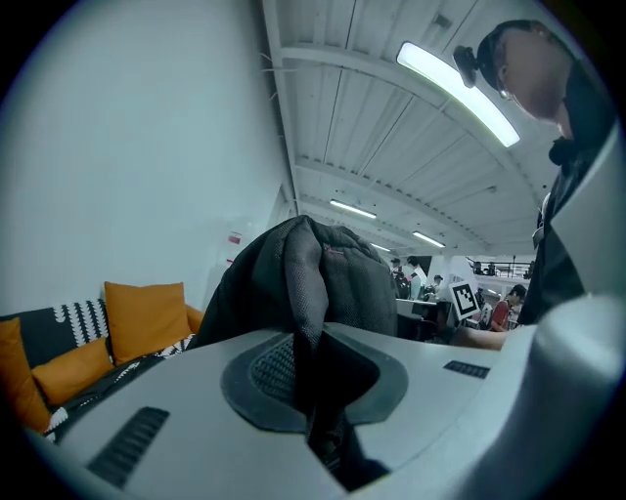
range to the point at 343,142 = 1.90 m.
the point at 320,160/the point at 299,182 closer to camera = The point at 320,160.
the point at 363,133 camera range = 1.63 m.
the point at 259,156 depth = 1.63 m.
the point at 424,201 depth value = 2.57 m.
direct distance the point at 343,142–the point at 363,133 = 0.35 m.
Distance (the point at 424,201, the point at 259,156) = 3.18 m.
depth at the point at 420,250 = 3.94 m.
